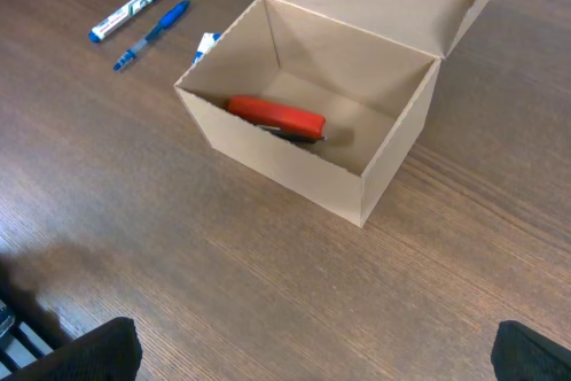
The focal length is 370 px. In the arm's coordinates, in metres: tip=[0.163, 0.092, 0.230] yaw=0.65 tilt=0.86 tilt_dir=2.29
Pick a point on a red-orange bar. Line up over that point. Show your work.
Red-orange bar: pixel (299, 122)
Going straight down, the gripper lands at: (341, 361)
Gap right in the picture ≈ -0.036 m
Gap up in the picture ≈ 0.222 m
Picture right, in the arm's axes = (cos(yaw), sin(yaw)) = (cos(0.65), sin(0.65)) = (0.796, 0.605)
Picture up, in the arm's axes = (-sin(yaw), cos(yaw)) = (-0.605, 0.796)
Move = gap right * picture right + gap up * picture up = -0.036 * (0.796, 0.605) + 0.222 * (-0.605, 0.796) = (-0.163, 0.155) m
Goal = tip + move = (0.163, 0.092) + (-0.163, 0.155) = (0.000, 0.247) m
Distance to move = sqrt((-0.163)^2 + 0.155^2) = 0.225 m
Lined up to begin with (within 0.02 m)? 0.225 >= 0.02, so no
